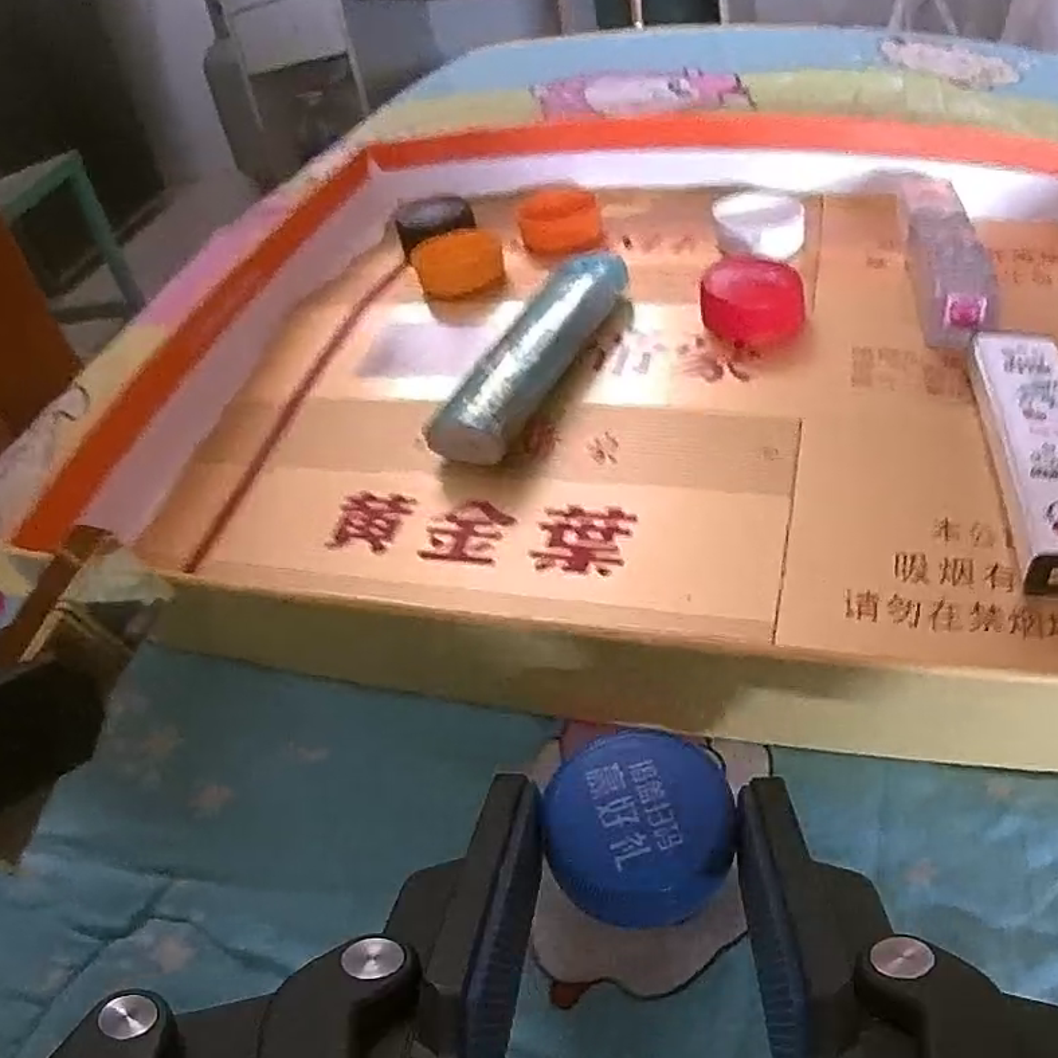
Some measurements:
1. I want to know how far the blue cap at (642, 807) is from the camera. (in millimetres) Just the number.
116
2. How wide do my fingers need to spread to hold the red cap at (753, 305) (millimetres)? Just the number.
29
